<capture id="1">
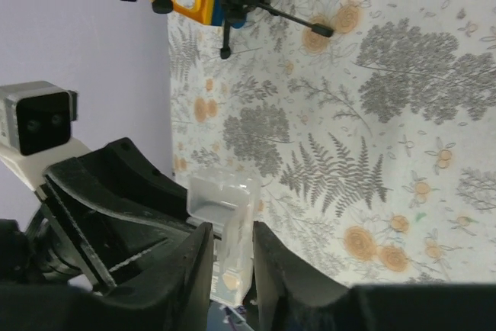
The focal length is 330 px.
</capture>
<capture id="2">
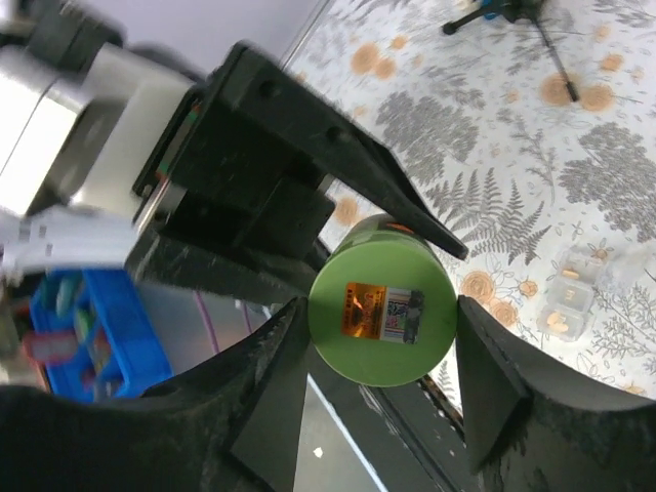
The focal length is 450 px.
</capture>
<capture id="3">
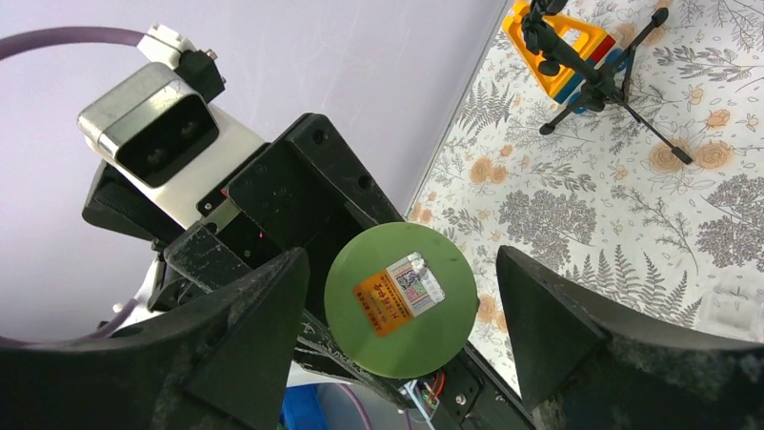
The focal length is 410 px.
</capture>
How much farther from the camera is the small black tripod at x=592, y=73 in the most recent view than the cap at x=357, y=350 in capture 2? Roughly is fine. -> 31 centimeters
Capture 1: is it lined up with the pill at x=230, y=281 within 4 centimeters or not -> no
